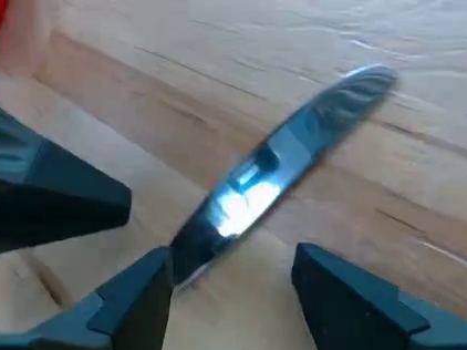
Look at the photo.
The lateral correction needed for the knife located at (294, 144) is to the right.
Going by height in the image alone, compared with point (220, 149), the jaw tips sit lower.
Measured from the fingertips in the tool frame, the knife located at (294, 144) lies 0.018 m right, 0.033 m up and 0.015 m forward.
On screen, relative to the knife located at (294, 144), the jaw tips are lower.
